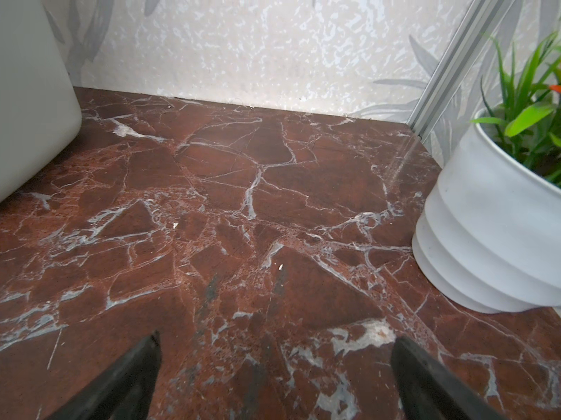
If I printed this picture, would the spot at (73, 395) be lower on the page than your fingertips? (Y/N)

Y.

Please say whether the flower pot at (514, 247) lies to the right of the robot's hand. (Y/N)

Y

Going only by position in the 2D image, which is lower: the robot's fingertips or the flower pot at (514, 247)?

In the 2D image, the robot's fingertips appear lower than the flower pot at (514, 247).

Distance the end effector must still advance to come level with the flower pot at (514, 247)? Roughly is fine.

Close to 0.05 m.

